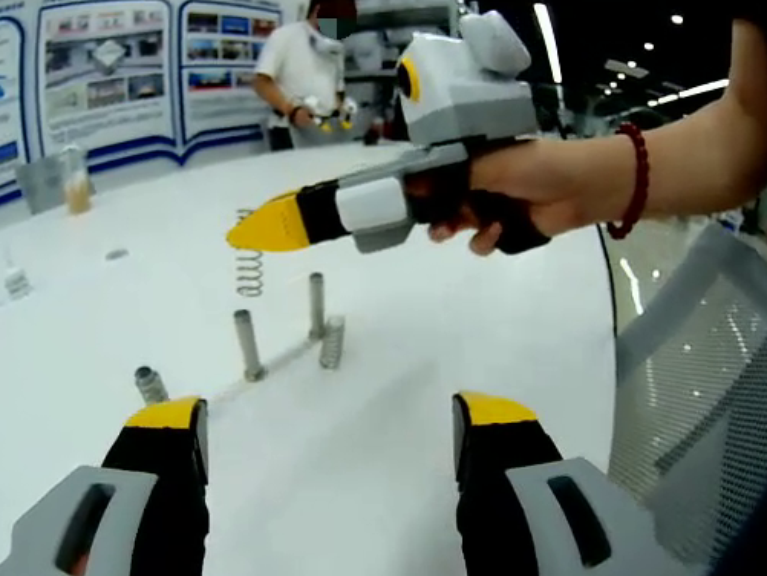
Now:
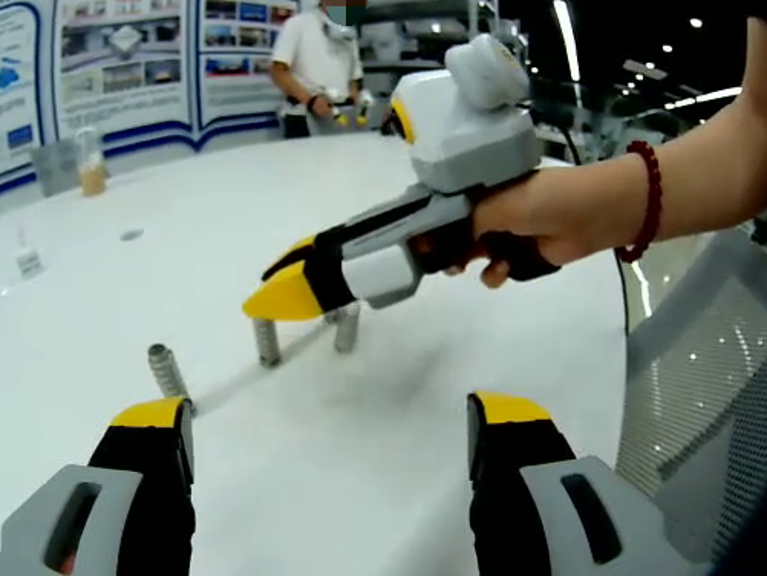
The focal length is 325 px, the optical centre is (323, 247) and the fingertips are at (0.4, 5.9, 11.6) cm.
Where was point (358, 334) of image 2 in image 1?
[343, 349]
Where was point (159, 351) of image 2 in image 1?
[146, 374]
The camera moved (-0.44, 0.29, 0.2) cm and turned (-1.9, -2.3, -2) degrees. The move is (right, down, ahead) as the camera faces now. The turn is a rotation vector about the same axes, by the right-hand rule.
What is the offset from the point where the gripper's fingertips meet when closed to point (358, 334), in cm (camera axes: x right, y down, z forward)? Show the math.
Match in image 1: (343, 349)
Lens distortion: small
With the camera's turn undone = (343, 349) rotated by (1.9, 2.3, 2) degrees = (353, 338)
Parallax in x = 353 - 358 = -5 px, too small to triangulate
Depth by eye ≈ 25.4 cm
Right of the camera ≈ 2.8 cm
Down from the camera ≈ 7.0 cm
From the fingertips = (right, down, depth) - fingertips = (2.8, 7.0, 25.4) - (0.4, 5.9, 11.6) = (2.4, 1.1, 13.8) cm
If I closed now, would that point be between the fingertips? no
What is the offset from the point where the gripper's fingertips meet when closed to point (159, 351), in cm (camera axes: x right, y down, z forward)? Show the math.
Match in image 1: (146, 374)
Lens distortion: too large to triangulate
Depth by eye ≈ 15.4 cm
Right of the camera ≈ -8.9 cm
Down from the camera ≈ 5.7 cm
From the fingertips = (right, down, depth) - fingertips = (-8.9, 5.7, 15.4) - (0.4, 5.9, 11.6) = (-9.3, -0.2, 3.8) cm
If I closed now, would that point be between the fingertips? no
